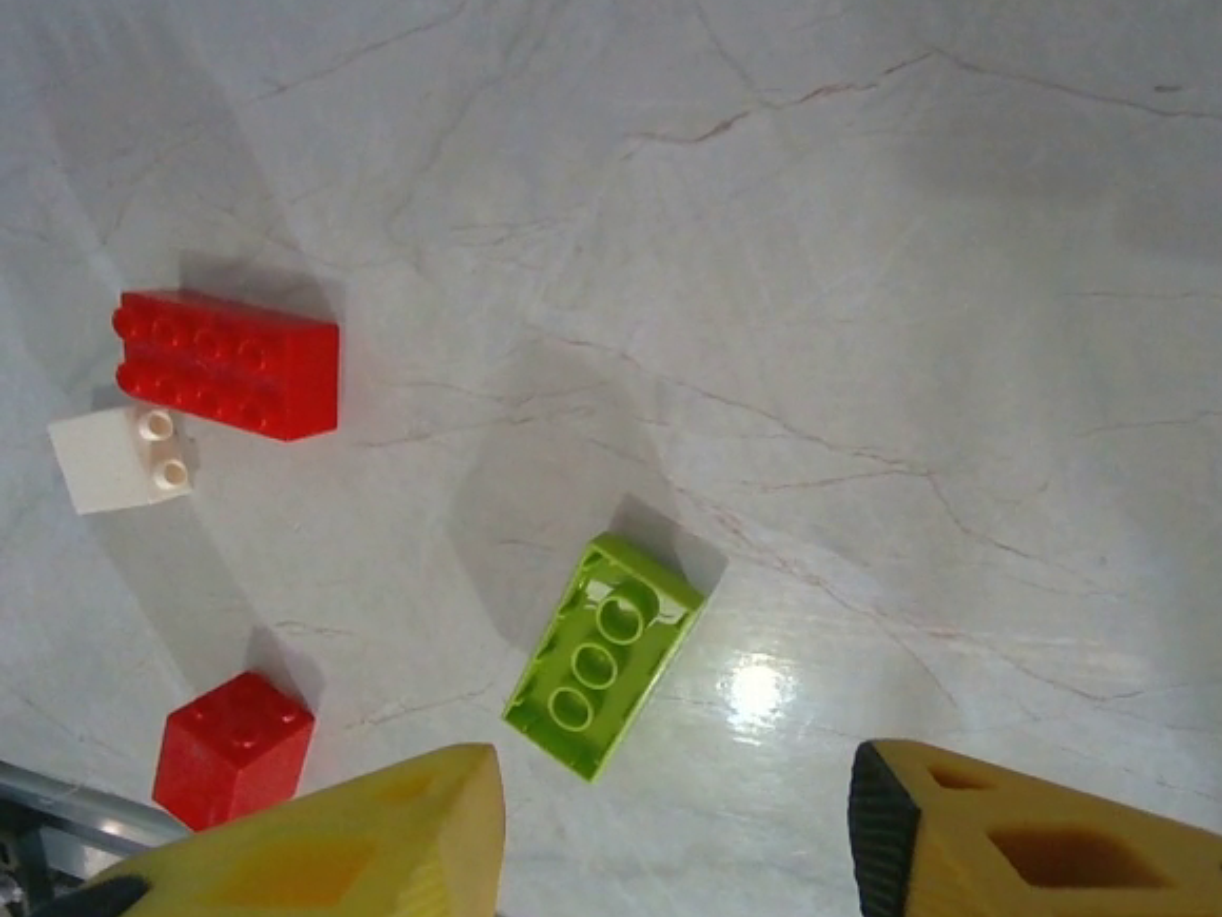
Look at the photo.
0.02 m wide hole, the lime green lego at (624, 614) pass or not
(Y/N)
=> N.
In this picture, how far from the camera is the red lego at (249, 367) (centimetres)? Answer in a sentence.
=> The range from the camera to the red lego at (249, 367) is 22.0 cm.
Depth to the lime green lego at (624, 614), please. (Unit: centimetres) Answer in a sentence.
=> In camera coordinates, the lime green lego at (624, 614) has a depth of 21.1 cm.
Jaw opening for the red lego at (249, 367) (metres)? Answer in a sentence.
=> The width across the red lego at (249, 367) works out to 0.032 m.
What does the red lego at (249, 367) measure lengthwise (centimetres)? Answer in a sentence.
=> The maximum extent of the red lego at (249, 367) is roughly 6.5 cm.
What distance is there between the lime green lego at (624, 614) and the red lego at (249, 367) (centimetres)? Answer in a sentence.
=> As the crow flies, the lime green lego at (624, 614) to the red lego at (249, 367) is 12.0 cm.
